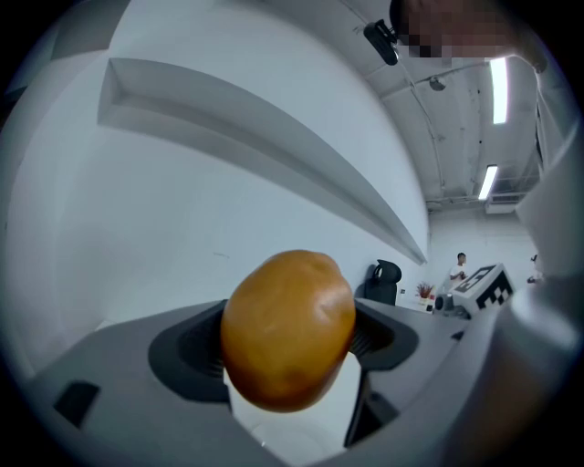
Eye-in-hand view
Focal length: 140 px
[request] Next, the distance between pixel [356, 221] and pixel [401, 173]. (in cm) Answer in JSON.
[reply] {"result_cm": 83.9}
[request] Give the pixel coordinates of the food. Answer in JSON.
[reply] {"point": [288, 329]}
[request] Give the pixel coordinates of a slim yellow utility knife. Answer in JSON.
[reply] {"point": null}
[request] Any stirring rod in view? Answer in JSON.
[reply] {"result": false}
